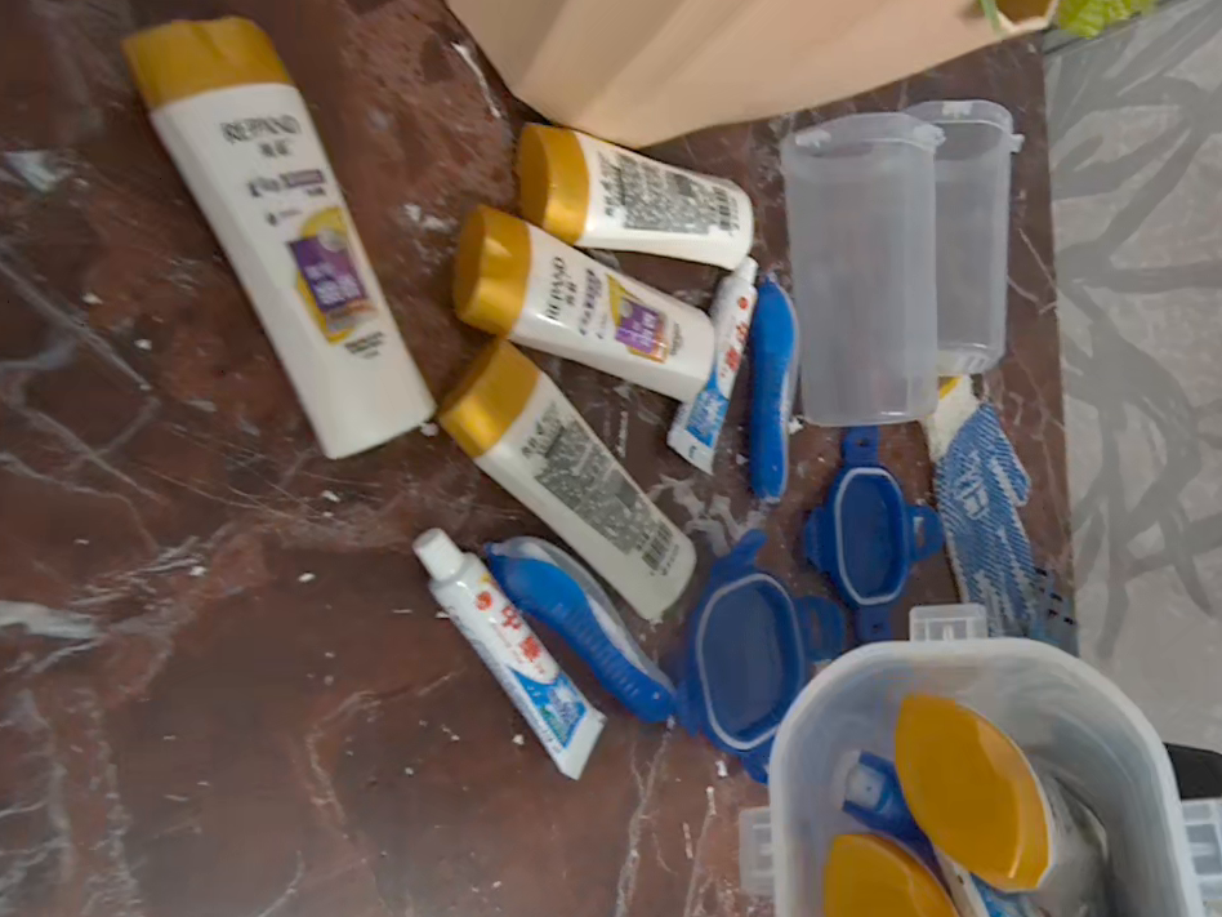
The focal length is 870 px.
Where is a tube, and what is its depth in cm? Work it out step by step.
Location: (228, 114)
Opposite edges: (227, 254), (342, 197)
Size in pixels = √((342 − 227)² + (254 − 197)²) = 128 px
Physical size ≈ 3.7 cm
Depth = focal length × physical size ÷ size in pixels = 870 × 3.7 ÷ 128 = 25.1 cm
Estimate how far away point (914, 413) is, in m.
0.458
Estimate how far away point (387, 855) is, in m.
0.292
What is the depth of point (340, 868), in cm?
28.0
